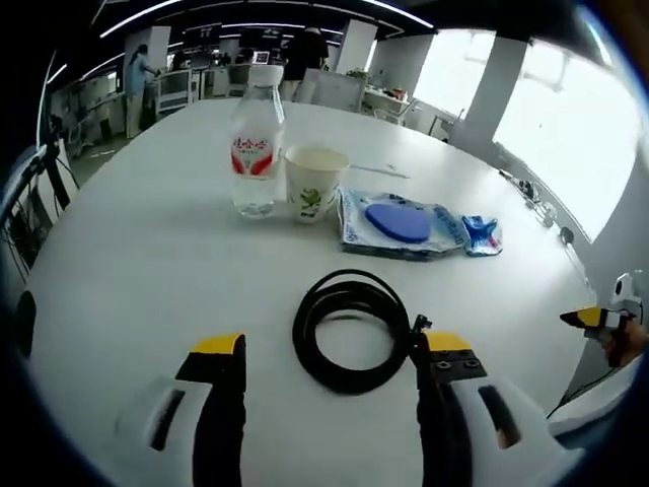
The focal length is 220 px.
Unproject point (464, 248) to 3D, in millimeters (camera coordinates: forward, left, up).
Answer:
(307, -221, -11)

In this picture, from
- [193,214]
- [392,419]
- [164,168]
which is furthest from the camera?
[164,168]

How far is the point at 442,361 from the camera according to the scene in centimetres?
7.3

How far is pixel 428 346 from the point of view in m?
0.086

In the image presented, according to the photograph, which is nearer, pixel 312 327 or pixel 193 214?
pixel 312 327

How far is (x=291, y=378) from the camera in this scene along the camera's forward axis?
14.0 centimetres

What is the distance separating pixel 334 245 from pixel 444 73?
4233 mm

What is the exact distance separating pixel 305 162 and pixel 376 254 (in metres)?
0.138

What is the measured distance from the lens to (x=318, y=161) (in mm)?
244

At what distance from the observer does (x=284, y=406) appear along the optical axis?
0.403 ft

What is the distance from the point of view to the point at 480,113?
198.1 cm

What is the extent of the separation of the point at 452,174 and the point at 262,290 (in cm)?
65.7

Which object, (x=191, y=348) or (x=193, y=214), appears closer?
(x=191, y=348)

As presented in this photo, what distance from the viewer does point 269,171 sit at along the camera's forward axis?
0.204m

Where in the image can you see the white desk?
(122,263)

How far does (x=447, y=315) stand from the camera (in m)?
0.214

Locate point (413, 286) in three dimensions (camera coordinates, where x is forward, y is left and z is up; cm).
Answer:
(23.4, -9.5, -5.3)

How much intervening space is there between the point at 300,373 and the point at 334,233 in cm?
16.8
